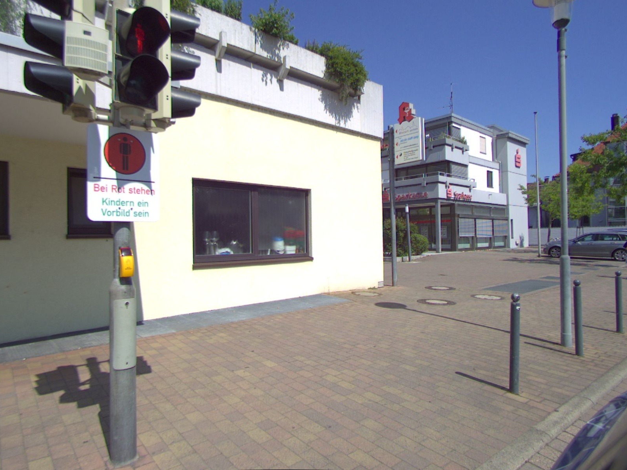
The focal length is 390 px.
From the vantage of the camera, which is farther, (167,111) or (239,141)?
(239,141)

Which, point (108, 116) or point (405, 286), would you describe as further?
point (405, 286)

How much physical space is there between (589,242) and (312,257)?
19.3 metres

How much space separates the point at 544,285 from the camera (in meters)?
11.1

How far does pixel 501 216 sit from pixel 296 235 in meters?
28.0

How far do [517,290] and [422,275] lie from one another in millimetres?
3789

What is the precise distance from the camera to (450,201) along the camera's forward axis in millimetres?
26661

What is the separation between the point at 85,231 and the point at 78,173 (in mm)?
853

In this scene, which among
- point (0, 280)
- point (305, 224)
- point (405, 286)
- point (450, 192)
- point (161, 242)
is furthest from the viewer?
point (450, 192)

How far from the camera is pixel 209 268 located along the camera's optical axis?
7000 millimetres

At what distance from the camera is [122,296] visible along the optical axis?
19.4 feet

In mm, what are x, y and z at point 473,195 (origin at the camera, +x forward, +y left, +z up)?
(28812, -11471, 2748)

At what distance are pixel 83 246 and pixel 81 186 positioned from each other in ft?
2.92

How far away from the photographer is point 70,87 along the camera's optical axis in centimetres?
222

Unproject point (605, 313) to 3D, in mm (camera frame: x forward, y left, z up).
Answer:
(7436, -5253, -1362)

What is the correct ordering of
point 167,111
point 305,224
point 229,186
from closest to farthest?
point 167,111 < point 229,186 < point 305,224

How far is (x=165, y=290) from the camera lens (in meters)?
6.39

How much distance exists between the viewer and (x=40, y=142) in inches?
202

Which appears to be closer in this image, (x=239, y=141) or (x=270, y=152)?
(x=239, y=141)

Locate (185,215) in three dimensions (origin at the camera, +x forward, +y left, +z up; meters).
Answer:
(6.66, 2.25, 0.33)

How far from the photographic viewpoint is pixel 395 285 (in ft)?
35.4

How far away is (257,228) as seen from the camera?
7.82m

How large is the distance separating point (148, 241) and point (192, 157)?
5.33 ft
